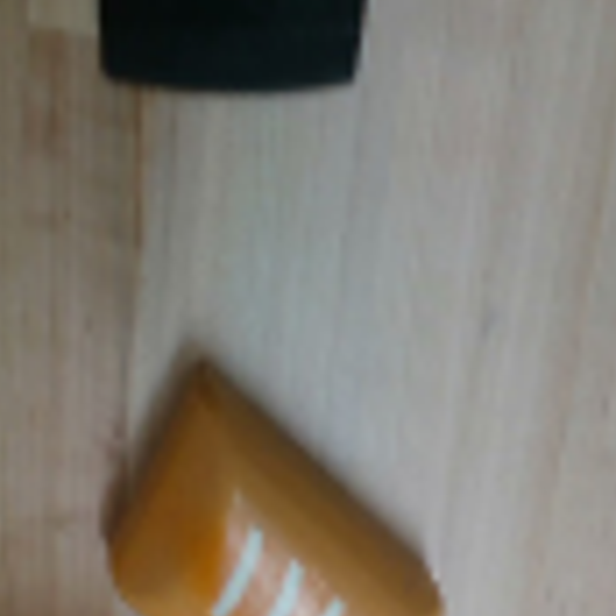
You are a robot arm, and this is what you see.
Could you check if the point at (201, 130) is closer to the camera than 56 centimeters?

yes

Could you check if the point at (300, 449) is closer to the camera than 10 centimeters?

no

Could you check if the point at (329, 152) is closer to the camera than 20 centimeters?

no

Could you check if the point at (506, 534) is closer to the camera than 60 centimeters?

yes

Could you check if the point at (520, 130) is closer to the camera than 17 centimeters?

no

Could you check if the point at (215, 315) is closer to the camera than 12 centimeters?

no

